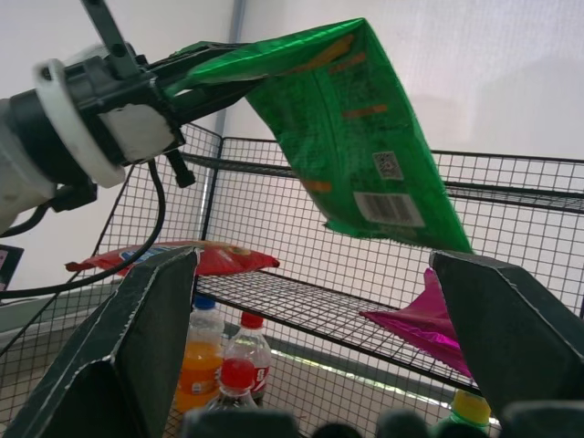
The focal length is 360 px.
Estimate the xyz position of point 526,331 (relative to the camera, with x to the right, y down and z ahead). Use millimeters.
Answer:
(45, 21, 67)

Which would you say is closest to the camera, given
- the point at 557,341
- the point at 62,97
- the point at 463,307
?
the point at 557,341

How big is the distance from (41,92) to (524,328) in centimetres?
19.6

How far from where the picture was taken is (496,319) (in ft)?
0.246

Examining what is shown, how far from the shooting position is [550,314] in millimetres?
65

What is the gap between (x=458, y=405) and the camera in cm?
26.7

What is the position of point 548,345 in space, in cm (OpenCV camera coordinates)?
(4.6, 2.2, 6.2)

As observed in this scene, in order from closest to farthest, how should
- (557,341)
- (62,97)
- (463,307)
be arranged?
(557,341)
(463,307)
(62,97)

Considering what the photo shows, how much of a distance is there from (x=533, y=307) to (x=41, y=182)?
199mm

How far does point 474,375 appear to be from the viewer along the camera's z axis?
0.268 ft

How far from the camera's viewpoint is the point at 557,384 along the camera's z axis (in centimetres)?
6.1

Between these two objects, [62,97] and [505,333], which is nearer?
[505,333]

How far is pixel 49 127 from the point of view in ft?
0.528

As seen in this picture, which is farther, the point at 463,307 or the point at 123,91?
the point at 123,91

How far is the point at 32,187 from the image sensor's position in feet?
0.553

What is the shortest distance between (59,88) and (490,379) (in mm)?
192

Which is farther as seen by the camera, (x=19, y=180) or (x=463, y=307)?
(x=19, y=180)

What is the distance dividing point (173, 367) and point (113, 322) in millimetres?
24

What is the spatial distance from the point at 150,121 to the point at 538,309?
166 millimetres

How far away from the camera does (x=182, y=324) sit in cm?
8.8

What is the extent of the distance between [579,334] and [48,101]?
19.7 cm

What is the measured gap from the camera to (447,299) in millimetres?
96

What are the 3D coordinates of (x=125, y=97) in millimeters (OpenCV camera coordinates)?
(-73, -55, 161)
